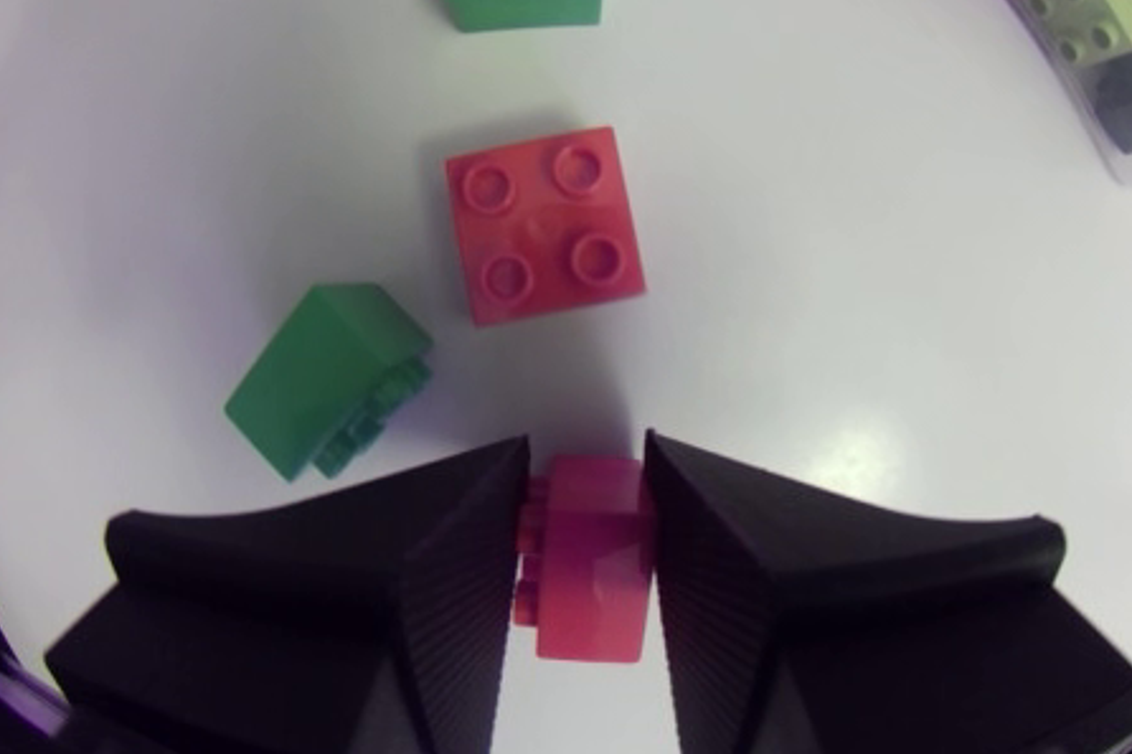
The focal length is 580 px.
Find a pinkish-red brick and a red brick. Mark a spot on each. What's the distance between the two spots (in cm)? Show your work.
Pinkish-red brick: at (585, 569), depth ~ 8.8 cm
Red brick: at (544, 224), depth ~ 10.1 cm
Offset across the image ~ 5.8 cm
Depth offset = 10.1 - 8.8 = 1.3 cm
Distance = sqrt(offset across the image**2 + depth offset**2) = sqrt(5.8**2 + 1.3**2) = 5.9 cm
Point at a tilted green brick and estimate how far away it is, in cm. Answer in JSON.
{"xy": [328, 379], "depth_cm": 9.0}
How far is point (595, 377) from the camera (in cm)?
12.1
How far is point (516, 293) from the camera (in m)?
0.101
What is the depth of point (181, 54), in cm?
11.6
